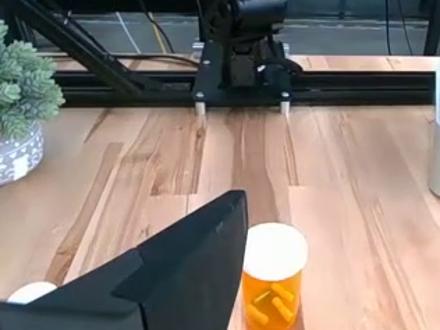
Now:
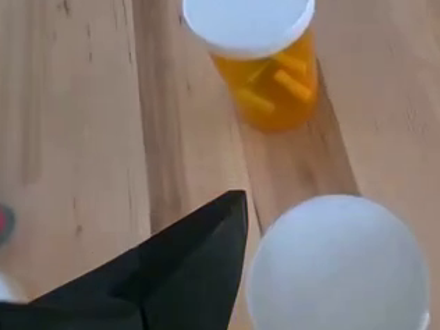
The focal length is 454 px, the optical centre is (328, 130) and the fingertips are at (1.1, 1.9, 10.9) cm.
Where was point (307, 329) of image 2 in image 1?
out of view
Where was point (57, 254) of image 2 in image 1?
out of view
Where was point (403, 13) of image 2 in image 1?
[359, 277]
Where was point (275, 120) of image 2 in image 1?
[266, 328]
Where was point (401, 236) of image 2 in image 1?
out of view
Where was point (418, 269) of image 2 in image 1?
out of view
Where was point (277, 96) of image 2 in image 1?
[271, 313]
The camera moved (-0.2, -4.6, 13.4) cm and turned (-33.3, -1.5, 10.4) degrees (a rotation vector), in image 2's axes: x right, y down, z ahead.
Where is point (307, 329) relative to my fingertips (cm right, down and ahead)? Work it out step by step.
Same point in image 1: out of view, so can't triangulate
Estimated depth ≈ 10.5 cm
Right of the camera = (x − centre x) × depth / focal length = (307 − 328) × 10.5 / 454 = -0.5 cm
Down from the camera = (y − centre y) × depth / focal length = (329 − 130) × 10.5 / 454 = 4.6 cm
Offset = (right, down, depth) − fingertips = (-0.5, 4.6, 10.5) − (1.1, 1.9, 10.9) = (-1.6, 2.7, -0.4) cm
Would the fingertips close on that exact spot? no
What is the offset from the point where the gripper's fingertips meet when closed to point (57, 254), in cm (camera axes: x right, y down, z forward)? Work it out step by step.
Same point in image 1: out of view, so can't triangulate
Estimated depth ≈ 18.5 cm
Right of the camera ≈ -11.2 cm
Down from the camera ≈ 5.1 cm
Offset = (right, down, depth) − fingertips = (-11.2, 5.1, 18.5) − (1.1, 1.9, 10.9) = (-12.3, 3.2, 7.6) cm
Would the fingertips close on that exact spot? no
